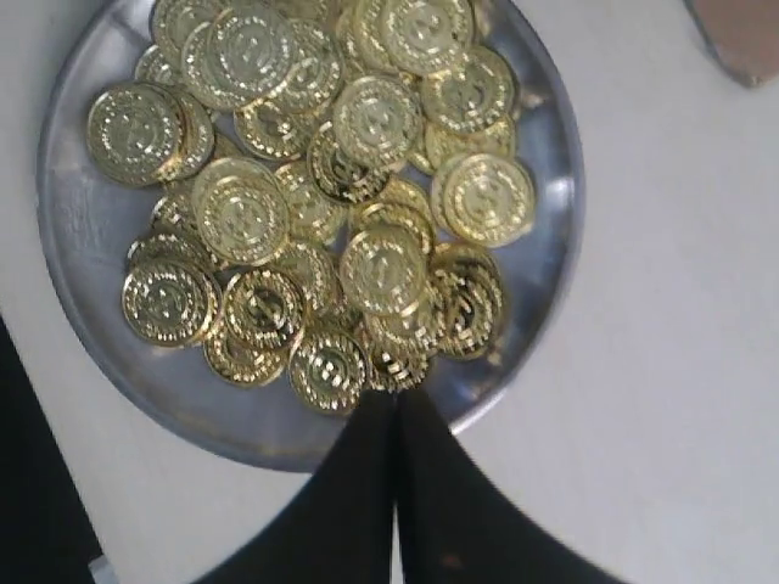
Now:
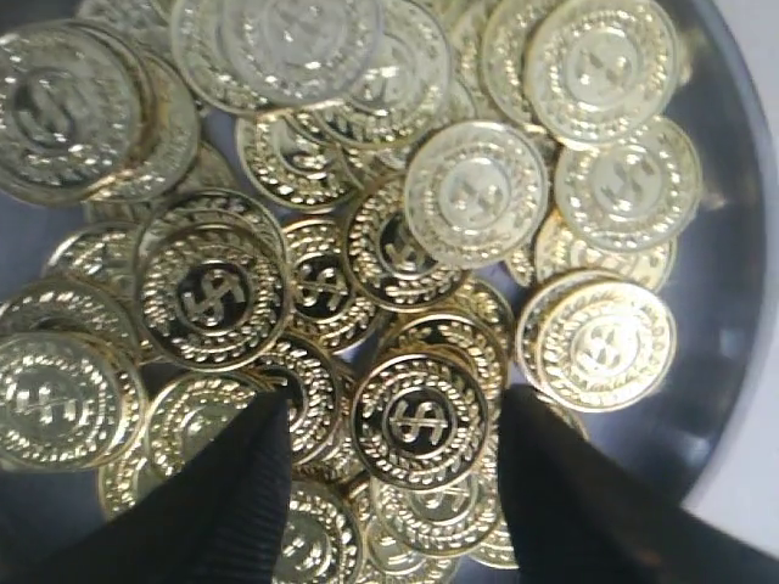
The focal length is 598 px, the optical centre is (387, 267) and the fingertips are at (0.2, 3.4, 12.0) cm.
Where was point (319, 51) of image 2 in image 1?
[264, 61]
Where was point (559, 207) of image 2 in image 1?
[429, 116]
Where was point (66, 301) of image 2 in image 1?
[163, 240]
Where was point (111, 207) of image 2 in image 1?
[175, 180]
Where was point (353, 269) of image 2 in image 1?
[320, 186]
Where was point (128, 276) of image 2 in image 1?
[194, 221]
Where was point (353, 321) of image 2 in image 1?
[329, 220]
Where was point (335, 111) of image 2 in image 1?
[283, 94]
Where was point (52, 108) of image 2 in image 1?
[132, 130]
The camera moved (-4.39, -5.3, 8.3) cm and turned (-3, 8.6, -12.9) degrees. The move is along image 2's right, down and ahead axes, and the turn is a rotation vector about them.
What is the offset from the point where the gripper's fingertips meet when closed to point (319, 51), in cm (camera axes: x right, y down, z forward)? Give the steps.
Match in image 1: (264, 61)
Lens distortion: small
Without the rotation = (264, 61) rotated by (3, -8.6, 12.9) degrees = (221, -17)
Parallax in x = 221 - 319 = -98 px
Pixels from centre = 221 - 387 = -166 px
Depth = (focal length * move right - pixels from centre * move ahead) / parallax = (598 * (-4.39) - (-166) * 8.3) / (-98) = (-2625.22 - (-1377.8)) / (-98) = -1247.42 / (-98) = 12.7 cm
Right of the camera = (x - centre x) * depth / focal length = (319 - 387) * 12.7 / 598 = -1.4 cm
Down from the camera = (y - centre y) * depth / focal length = (51 - 267) * 12.7 / 598 = -4.6 cm
From the fingertips = (right, down, depth) - fingertips = (-1.4, -4.6, 12.7) - (0.2, 3.4, 12.0) = (-1.6, -8.0, 0.7) cm
Is that point where the fingertips would close? no
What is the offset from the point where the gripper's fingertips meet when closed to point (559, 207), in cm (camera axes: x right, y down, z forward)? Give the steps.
Match in image 1: (429, 116)
Lens distortion: small
Without the rotation = (429, 116) rotated by (3, -8.6, 12.9) degrees = (376, 86)
Parallax in x = 376 - 559 = -183 px
Pixels from centre = 376 - 387 = -11 px
Depth = (focal length * move right - pixels from centre * move ahead) / parallax = (598 * (-4.39) - (-11) * 8.3) / (-183) = (-2625.22 - (-91.3)) / (-183) = -2533.92 / (-183) = 13.8 cm
Right of the camera = (x - centre x) * depth / focal length = (559 - 387) * 13.8 / 598 = 4.0 cm
Down from the camera = (y - centre y) * depth / focal length = (207 - 267) * 13.8 / 598 = -1.4 cm
From the fingertips = (right, down, depth) - fingertips = (4.0, -1.4, 13.8) - (0.2, 3.4, 12.0) = (3.8, -4.8, 1.8) cm
Is that point where the fingertips would close? no
